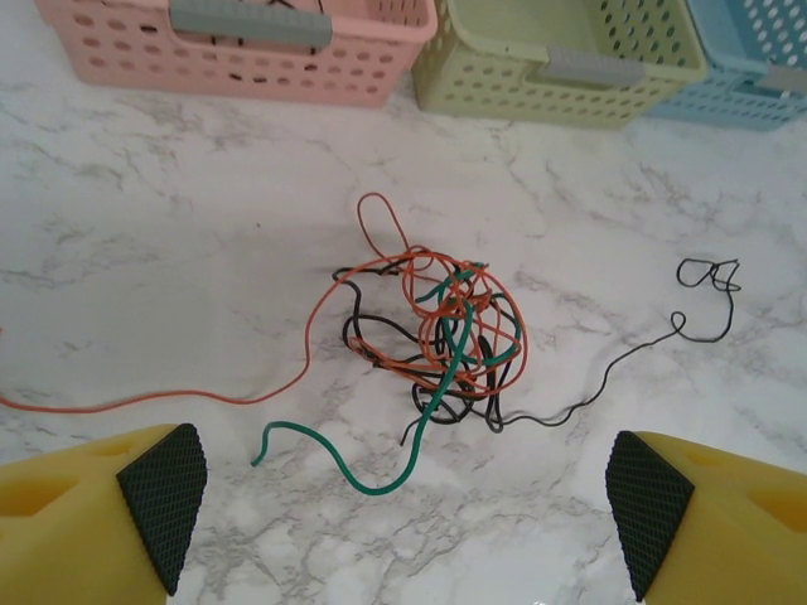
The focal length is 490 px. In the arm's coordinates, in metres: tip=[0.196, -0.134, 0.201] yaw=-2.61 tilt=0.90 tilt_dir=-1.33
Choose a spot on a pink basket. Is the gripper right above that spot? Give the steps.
Pink basket: at (121, 43)
Going straight down, the gripper lands at: (286, 464)
Gap right in the picture ≈ -0.112 m
Gap up in the picture ≈ 0.211 m
Picture right, in the arm's axes = (cos(yaw), sin(yaw)) = (cos(-2.61), sin(-2.61)) = (-0.862, -0.507)
Picture up, in the arm's axes = (-sin(yaw), cos(yaw)) = (0.507, -0.862)
Move = gap right * picture right + gap up * picture up = -0.112 * (-0.862, -0.507) + 0.211 * (0.507, -0.862) = (0.204, -0.125) m
Target = tip + move = (0.196, -0.134) + (0.204, -0.125) = (0.400, -0.259) m
Length of the move = sqrt(0.204^2 + (-0.125)^2) = 0.239 m
Lined up (within 0.02 m)? 0.239 >= 0.02, so no
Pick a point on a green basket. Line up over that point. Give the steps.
Green basket: at (568, 62)
Going straight down, the gripper lands at: (286, 464)
Gap right in the picture ≈ 0.145 m
Gap up in the picture ≈ 0.247 m
Picture right, in the arm's axes = (cos(yaw), sin(yaw)) = (cos(-2.61), sin(-2.61)) = (-0.862, -0.507)
Picture up, in the arm's axes = (-sin(yaw), cos(yaw)) = (0.507, -0.862)
Move = gap right * picture right + gap up * picture up = 0.145 * (-0.862, -0.507) + 0.247 * (0.507, -0.862) = (0.000, -0.286) m
Target = tip + move = (0.196, -0.134) + (0.000, -0.286) = (0.196, -0.420) m
Length of the move = sqrt(0.000^2 + (-0.286)^2) = 0.286 m
Lined up before the move (within 0.02 m)? 0.286 >= 0.02, so no
